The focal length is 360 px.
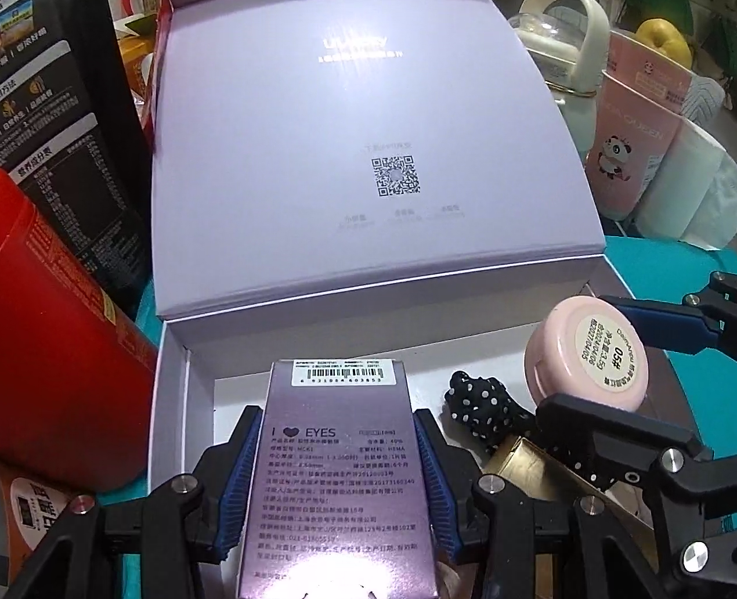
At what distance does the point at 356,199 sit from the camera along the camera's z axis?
145mm

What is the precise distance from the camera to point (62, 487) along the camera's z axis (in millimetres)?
103

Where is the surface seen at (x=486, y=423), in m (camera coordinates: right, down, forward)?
(0.052, 0.052, 0.141)

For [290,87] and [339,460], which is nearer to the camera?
[339,460]

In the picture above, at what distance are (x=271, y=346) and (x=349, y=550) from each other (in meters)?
0.104

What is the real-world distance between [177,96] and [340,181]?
10.3 centimetres

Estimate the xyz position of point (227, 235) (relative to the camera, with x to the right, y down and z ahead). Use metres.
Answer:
(-0.058, -0.027, 0.138)

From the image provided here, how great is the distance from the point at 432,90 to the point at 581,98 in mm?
122

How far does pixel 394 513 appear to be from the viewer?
83 millimetres

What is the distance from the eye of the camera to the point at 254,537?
0.250 feet

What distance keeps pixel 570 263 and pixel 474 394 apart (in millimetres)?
82

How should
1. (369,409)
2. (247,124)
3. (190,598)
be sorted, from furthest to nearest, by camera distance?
1. (247,124)
2. (369,409)
3. (190,598)

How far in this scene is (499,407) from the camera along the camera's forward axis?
142 millimetres

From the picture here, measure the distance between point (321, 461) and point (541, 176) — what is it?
16.1cm

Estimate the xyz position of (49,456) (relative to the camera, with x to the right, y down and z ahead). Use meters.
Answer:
(-0.129, 0.063, 0.091)

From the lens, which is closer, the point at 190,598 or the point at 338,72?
the point at 190,598

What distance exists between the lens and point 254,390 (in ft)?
0.560

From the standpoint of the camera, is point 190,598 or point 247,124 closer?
point 190,598

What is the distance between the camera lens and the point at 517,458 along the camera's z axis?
0.355 ft

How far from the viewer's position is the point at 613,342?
102mm

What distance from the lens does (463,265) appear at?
14.8 cm

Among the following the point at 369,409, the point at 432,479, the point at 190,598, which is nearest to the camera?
the point at 190,598

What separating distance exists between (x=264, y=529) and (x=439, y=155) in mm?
159
